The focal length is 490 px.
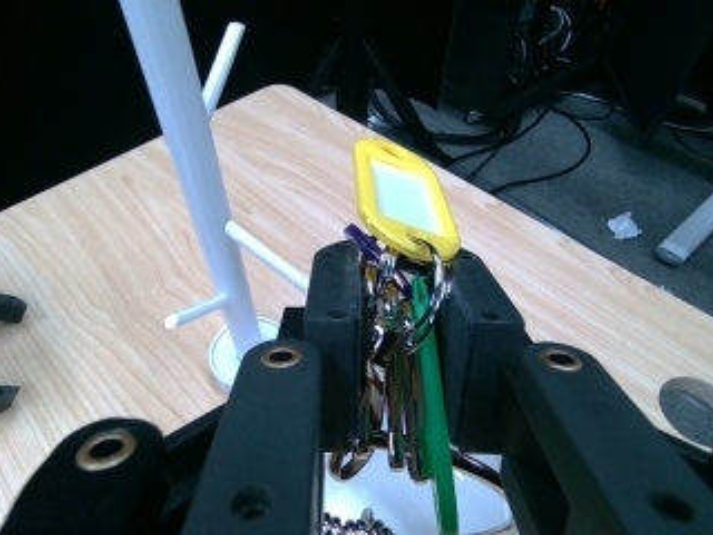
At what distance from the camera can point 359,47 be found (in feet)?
4.578

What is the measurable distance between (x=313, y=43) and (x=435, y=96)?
0.402m

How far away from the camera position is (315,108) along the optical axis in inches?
22.35

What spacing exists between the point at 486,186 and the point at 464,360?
1.452 metres

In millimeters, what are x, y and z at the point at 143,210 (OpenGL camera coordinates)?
(-201, 54, -456)

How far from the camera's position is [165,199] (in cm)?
46.5

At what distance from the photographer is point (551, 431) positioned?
0.201 ft

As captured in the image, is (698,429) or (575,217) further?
(575,217)

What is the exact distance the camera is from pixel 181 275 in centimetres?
40.3

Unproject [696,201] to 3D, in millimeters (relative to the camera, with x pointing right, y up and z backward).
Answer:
(989, 191, -1406)

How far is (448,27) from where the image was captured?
127.8cm

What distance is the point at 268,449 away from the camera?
2.15 inches

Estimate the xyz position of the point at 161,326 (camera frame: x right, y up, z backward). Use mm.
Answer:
(-149, -45, -369)

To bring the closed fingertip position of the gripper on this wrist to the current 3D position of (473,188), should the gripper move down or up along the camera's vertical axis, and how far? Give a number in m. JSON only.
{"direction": "up", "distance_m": 0.083}

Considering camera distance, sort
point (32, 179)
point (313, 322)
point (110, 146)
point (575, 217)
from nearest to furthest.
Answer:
point (313, 322)
point (32, 179)
point (110, 146)
point (575, 217)

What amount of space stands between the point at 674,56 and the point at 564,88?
0.472 meters

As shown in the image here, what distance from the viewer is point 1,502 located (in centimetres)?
28.8

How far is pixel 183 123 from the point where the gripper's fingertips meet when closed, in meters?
0.131

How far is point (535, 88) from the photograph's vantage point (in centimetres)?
158.4

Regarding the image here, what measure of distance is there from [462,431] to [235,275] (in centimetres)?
20.5

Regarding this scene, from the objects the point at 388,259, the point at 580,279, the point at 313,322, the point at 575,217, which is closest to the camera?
the point at 313,322

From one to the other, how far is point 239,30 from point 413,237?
0.543 feet

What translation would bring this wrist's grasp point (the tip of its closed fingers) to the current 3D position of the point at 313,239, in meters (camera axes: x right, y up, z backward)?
(-0.047, 0.031, -0.316)

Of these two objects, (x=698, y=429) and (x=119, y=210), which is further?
(x=119, y=210)

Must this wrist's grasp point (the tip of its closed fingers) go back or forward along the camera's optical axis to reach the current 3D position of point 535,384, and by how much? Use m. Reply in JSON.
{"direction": "back", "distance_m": 0.045}

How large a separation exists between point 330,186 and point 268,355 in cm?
41.4

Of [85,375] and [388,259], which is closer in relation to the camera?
[388,259]
